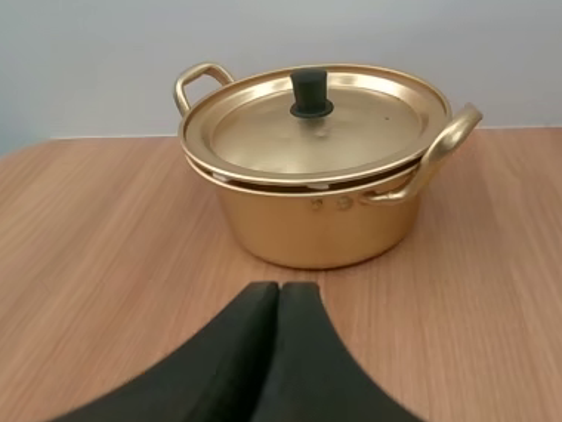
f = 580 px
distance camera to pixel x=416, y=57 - 45 cm
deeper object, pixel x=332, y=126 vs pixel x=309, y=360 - Pixel x=332, y=126
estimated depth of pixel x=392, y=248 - 36 cm
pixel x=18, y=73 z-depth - 52 cm
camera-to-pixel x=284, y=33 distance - 46 cm
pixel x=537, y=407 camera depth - 25 cm
